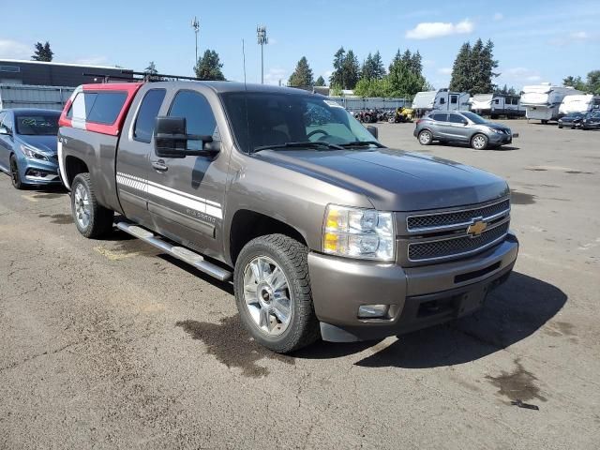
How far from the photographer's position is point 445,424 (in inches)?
111

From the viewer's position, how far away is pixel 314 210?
3.11 meters

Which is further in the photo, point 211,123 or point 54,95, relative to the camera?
point 54,95

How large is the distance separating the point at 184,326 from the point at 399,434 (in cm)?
199

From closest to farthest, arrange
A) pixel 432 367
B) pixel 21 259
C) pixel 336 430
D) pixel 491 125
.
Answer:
pixel 336 430 → pixel 432 367 → pixel 21 259 → pixel 491 125

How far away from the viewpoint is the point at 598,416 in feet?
9.59

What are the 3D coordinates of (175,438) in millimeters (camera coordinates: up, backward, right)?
(-1155, -2658, -673)

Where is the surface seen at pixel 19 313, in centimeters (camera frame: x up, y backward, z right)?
(-75, -415, -238)

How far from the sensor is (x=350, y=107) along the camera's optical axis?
47.0 meters

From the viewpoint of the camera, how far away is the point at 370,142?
462cm

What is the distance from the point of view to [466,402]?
3023 millimetres

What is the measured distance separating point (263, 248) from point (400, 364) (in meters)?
1.27

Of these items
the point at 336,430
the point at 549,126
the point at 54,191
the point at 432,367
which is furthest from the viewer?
the point at 549,126

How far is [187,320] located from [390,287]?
193 centimetres

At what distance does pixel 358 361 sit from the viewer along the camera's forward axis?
11.5ft

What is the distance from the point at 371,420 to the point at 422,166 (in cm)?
188

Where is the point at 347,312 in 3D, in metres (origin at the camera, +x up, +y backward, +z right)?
(-0.54, -3.02, 0.29)

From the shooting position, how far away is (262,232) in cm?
385

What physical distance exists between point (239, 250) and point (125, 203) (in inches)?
78.4

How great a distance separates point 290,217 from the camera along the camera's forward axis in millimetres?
3262

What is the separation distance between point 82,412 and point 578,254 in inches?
230

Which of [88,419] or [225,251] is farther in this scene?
[225,251]

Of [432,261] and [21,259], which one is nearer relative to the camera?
[432,261]
